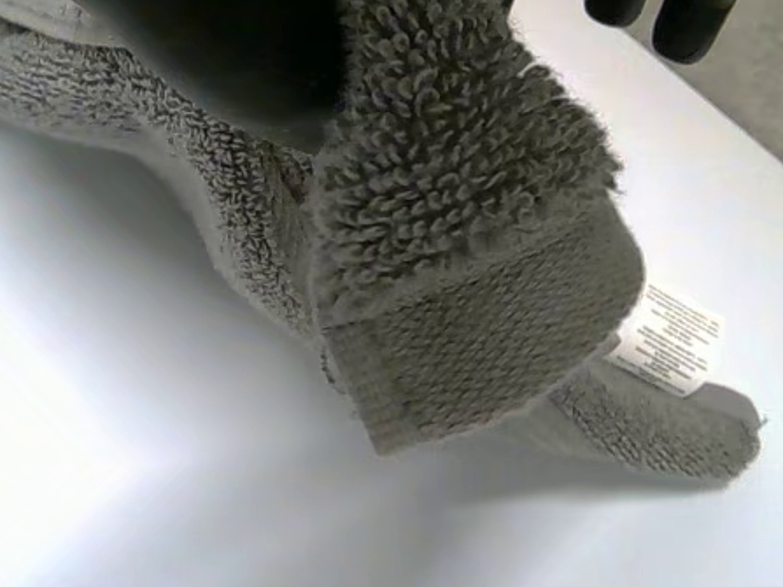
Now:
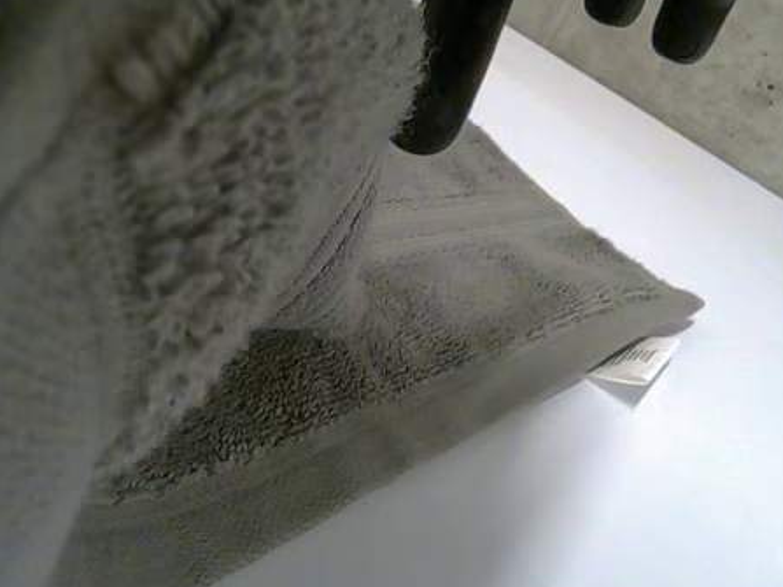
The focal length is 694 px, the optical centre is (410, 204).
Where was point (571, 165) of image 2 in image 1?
[636, 180]
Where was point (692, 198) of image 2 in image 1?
[754, 221]
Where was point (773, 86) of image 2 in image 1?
out of view
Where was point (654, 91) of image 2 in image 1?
[743, 100]
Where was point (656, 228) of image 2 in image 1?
[705, 253]
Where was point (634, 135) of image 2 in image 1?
[712, 147]
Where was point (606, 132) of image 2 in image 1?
[683, 142]
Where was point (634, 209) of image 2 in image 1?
[688, 231]
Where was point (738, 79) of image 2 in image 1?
out of view
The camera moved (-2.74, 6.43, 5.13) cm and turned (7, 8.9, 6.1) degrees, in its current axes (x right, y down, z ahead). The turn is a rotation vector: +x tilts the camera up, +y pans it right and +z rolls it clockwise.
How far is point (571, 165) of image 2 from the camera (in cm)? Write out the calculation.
In image 1: (636, 180)
Lens distortion: small
With the camera's turn undone = (636, 180) rotated by (-7, -8.9, -6.1) degrees = (523, 247)
Disparity in y = 247 - 165 = 82 px
Pixels from centre = 247 - 204 = 43 px
Depth = (focal length * move down - pixels from centre * move ahead) / disparity = (694 * 6.43 - 43 * 5.13) / 82 = (4462.42 - 220.59) / 82 = 4241.83 / 82 = 51.7 cm
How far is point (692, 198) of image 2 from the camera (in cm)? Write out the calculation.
In image 1: (754, 221)
Lens distortion: small
With the camera's turn undone = (754, 221) rotated by (-7, -8.9, -6.1) degrees = (635, 274)
Disparity in y = 274 - 198 = 76 px
Pixels from centre = 274 - 204 = 70 px
Depth = (focal length * move down - pixels from centre * move ahead) / disparity = (694 * 6.43 - 70 * 5.13) / 76 = (4462.42 - 359.1) / 76 = 4103.32 / 76 = 54.0 cm
